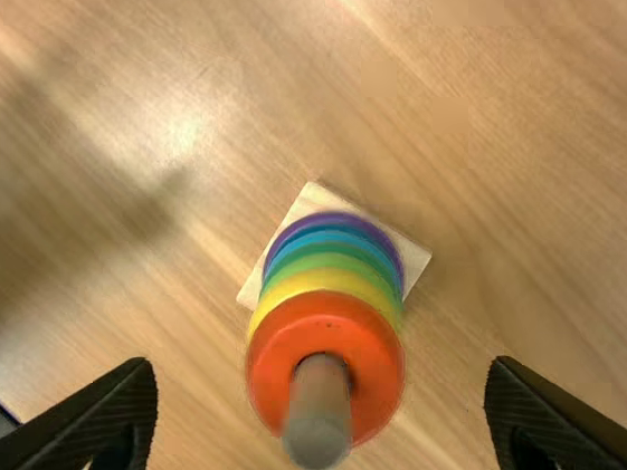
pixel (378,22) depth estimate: 253 mm
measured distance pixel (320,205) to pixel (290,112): 62 mm
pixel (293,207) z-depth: 251 mm
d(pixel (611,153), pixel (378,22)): 160 mm
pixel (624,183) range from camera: 256 mm
